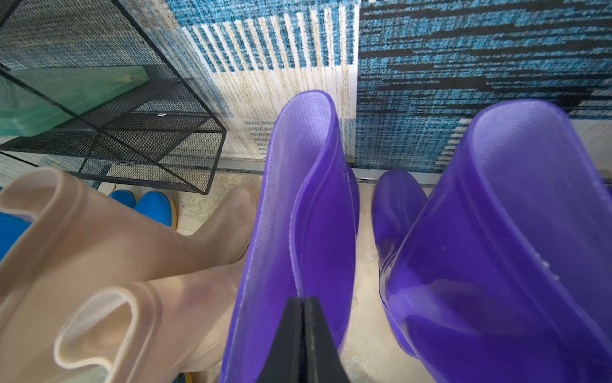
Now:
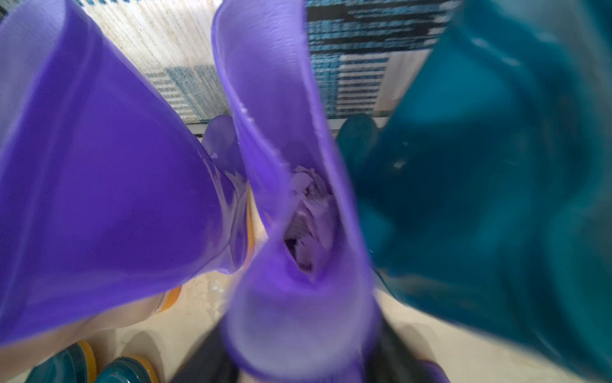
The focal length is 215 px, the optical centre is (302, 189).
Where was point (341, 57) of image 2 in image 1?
[461, 120]
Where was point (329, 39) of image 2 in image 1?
[453, 105]
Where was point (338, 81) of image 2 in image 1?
[447, 140]
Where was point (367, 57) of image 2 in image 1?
hidden
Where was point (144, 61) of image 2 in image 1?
[264, 112]
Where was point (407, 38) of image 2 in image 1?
hidden
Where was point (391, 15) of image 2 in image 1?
[537, 87]
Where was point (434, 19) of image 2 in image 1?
[592, 92]
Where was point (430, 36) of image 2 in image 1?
[581, 107]
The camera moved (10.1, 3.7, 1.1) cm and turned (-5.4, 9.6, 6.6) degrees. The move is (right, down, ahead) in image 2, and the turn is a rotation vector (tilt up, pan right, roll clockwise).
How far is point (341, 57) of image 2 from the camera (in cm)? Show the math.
In image 1: (461, 120)
Lens distortion: small, but non-square pixels can throw off triangulation
Depth ≈ 31.3 cm
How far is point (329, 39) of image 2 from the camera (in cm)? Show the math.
In image 1: (453, 105)
Lens distortion: small, but non-square pixels can throw off triangulation
Depth ≈ 29.1 cm
